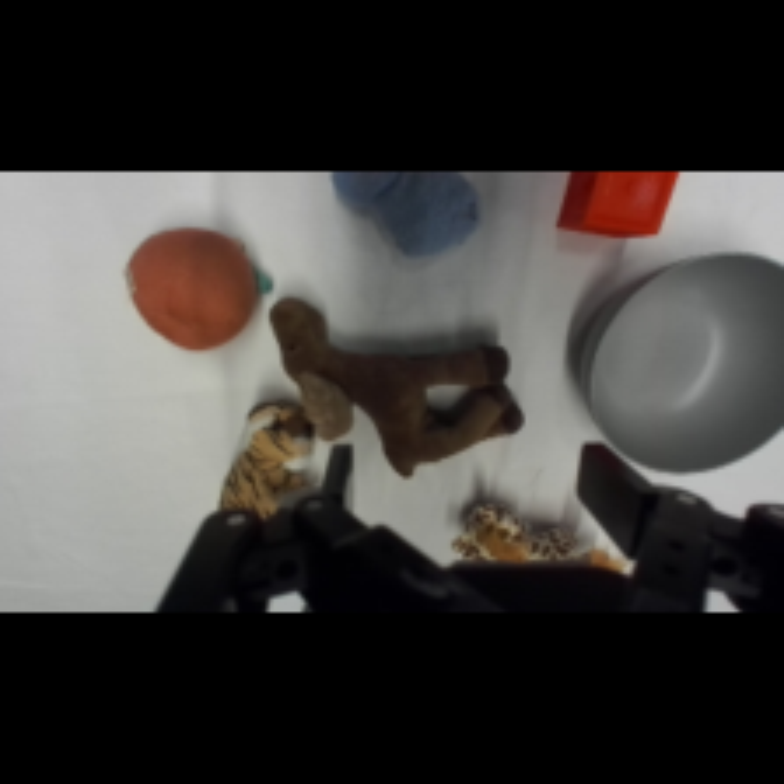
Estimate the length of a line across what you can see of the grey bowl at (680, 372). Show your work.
True size ≈ 17.6 cm
Edges: (680, 264), (680, 470)
Size in the image = 470 − 264 = 206 px
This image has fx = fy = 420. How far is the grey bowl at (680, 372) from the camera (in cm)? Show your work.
Depth = focal length × true size / size in the image = 420 × 17.6 / 206 = 35.9 cm
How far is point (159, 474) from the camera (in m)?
0.423
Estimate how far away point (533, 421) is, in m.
0.411
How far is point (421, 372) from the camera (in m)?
0.338
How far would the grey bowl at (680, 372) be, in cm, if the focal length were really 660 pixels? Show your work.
Depth = focal length × true size / size in the image = 660 × 17.6 / 206 = 56.4 cm
